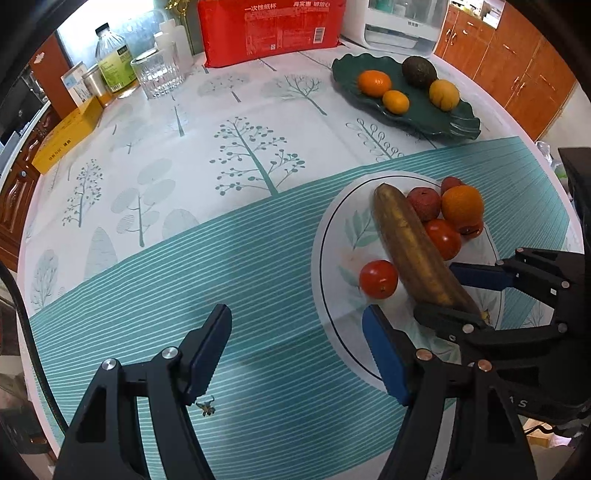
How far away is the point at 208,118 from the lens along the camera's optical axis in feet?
0.758

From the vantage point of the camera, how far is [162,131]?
0.227 meters

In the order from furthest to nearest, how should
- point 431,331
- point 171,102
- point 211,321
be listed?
point 171,102 > point 431,331 > point 211,321

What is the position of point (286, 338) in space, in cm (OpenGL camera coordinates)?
(-0.5, -6.0, -14.6)

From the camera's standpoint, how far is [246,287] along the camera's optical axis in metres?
0.159

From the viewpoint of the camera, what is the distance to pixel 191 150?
0.210 metres

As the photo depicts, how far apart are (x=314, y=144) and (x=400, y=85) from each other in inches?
8.76

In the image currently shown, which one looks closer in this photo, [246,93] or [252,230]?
[252,230]

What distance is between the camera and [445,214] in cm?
15.1

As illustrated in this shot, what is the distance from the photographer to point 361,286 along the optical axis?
0.145 m

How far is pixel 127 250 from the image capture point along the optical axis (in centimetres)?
16.8

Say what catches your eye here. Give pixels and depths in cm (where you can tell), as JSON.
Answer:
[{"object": "plate", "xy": [332, 258], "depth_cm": 16.7}, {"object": "glass", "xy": [157, 75]}, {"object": "yellow box", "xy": [66, 136]}]

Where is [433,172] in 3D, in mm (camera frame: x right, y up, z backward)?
(152, 84, -203)

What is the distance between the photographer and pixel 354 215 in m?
0.181

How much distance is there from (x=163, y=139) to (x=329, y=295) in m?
0.258

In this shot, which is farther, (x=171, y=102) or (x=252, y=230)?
(x=171, y=102)

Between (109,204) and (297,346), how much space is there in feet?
0.794

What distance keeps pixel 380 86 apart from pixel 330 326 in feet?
0.926
